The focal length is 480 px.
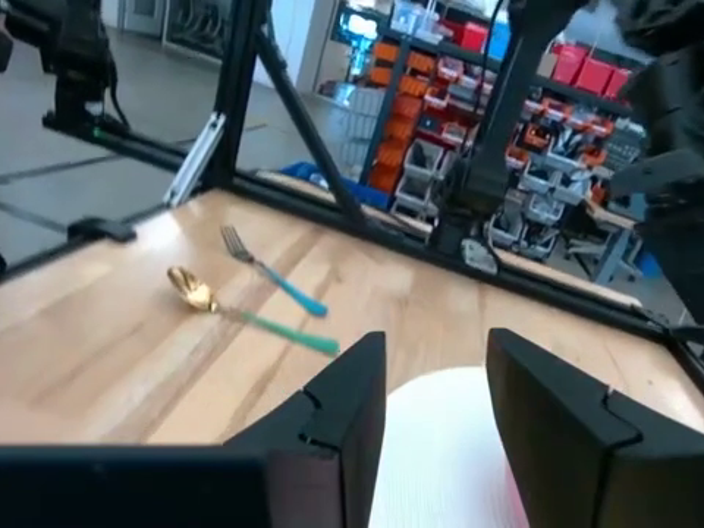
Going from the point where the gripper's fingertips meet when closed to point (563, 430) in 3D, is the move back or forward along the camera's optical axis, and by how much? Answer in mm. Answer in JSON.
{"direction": "back", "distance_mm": 42}

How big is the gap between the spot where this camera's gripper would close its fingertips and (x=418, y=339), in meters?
0.406

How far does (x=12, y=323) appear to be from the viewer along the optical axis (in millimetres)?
368

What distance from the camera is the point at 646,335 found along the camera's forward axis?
0.678m

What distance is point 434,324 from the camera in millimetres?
544

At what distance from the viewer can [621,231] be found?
2.413m

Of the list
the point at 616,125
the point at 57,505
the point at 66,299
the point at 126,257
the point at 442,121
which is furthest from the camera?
the point at 442,121

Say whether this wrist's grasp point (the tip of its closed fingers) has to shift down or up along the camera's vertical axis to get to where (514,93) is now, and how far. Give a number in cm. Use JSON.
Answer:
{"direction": "up", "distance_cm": 23.8}

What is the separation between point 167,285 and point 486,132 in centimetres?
42.9

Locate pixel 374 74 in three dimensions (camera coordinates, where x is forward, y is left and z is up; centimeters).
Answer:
(268.5, -13.4, 107.8)

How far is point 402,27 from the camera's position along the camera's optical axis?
254.5 cm

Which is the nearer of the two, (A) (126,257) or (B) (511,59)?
(A) (126,257)

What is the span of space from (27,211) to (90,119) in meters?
1.963

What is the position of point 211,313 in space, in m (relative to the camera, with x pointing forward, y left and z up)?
(0.449, 0.129, -0.046)

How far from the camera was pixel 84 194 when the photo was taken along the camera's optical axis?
268.8cm

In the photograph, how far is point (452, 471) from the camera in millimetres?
345

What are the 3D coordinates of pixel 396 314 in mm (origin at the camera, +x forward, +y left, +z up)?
(542, -52, -58)

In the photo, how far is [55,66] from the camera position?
0.717 m

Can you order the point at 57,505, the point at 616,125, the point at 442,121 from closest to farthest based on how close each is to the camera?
the point at 57,505 → the point at 616,125 → the point at 442,121

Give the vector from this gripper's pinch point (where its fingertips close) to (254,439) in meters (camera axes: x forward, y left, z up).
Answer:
(-0.048, 0.031, -0.003)

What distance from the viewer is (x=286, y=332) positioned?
1.470 ft

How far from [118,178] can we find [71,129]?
2421mm

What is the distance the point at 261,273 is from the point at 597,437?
1.644ft

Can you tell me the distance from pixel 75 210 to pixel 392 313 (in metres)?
2.450

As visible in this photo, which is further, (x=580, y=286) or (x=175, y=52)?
(x=175, y=52)

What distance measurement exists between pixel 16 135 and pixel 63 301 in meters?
3.401

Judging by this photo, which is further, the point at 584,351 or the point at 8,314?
the point at 584,351
